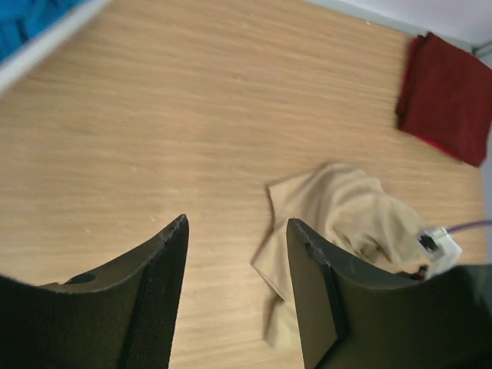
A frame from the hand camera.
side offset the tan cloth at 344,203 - Right 15.0 centimeters.
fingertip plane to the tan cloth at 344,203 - 18.4 centimeters.
